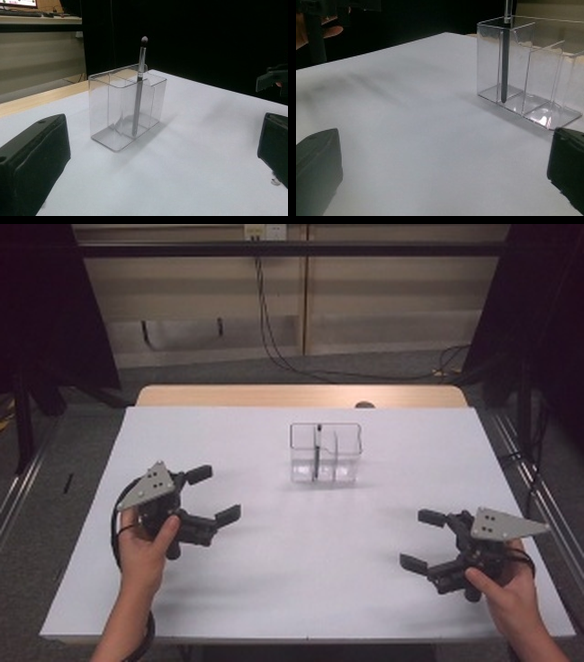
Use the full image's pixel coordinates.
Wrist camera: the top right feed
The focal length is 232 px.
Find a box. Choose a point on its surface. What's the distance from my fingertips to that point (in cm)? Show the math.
Where the fingertips would meet: at (442, 136), depth ≈ 11.2 cm
Box: at (543, 70), depth ≈ 23.2 cm
Ahead = object depth − fingertip depth = 23.2 − 11.2 = 12.0 cm
Right of the fingertips ≈ 11.1 cm
Down from the fingertips ≈ -5.9 cm
Straight-line distance = √(ahead² + right² + down²) = √(12.0² + 11.1² + (-5.9)²) = 17.4 cm
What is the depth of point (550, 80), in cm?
22.9
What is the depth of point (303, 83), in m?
0.462
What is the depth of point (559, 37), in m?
0.261
